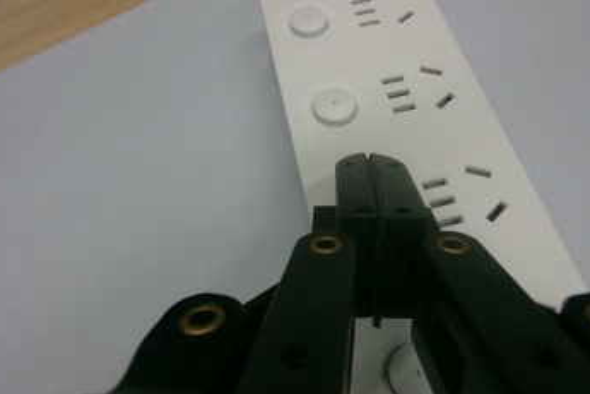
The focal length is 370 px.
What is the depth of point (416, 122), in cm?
12.2
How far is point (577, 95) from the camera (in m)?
0.166
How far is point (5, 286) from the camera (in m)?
0.135
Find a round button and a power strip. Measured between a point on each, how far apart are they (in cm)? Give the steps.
Round button: pixel (336, 103), depth ~ 12.4 cm
Power strip: pixel (383, 96), depth ~ 12.7 cm
Offset in the image plane ~ 1.7 cm
Depth offset = 12.7 - 12.4 = 0.3 cm
Distance = sqrt(offset in the image plane**2 + depth offset**2) = sqrt(1.7**2 + 0.3**2) = 1.7 cm
